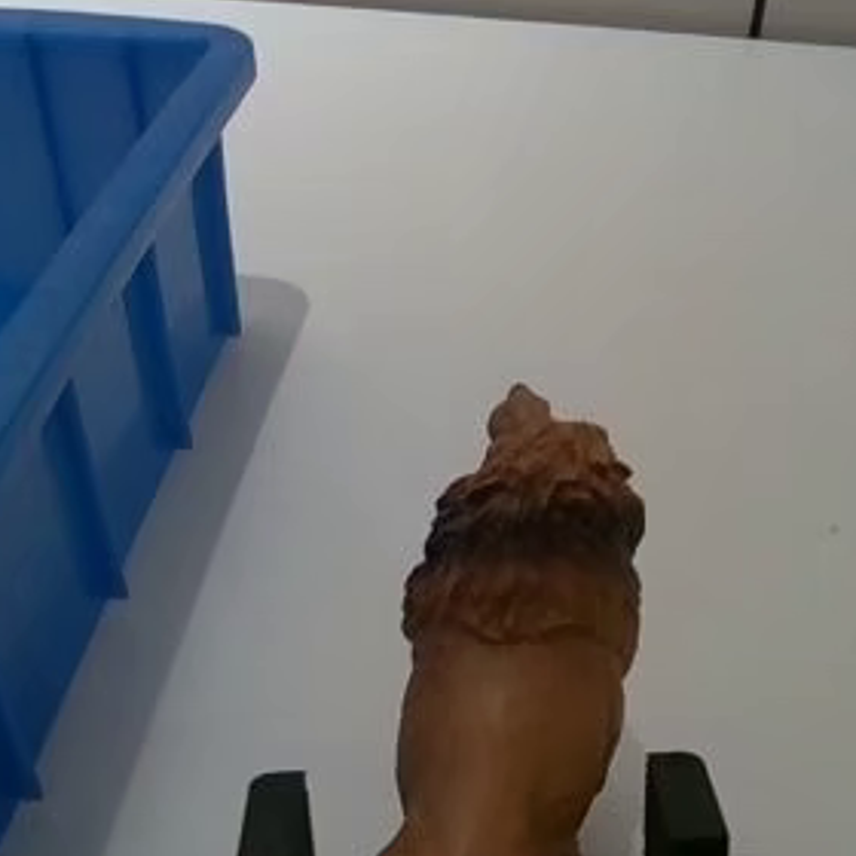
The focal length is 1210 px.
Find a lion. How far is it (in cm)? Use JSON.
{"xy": [530, 594], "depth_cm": 16.1}
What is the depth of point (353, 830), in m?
0.201
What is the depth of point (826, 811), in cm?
20.7
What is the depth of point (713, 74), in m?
0.436
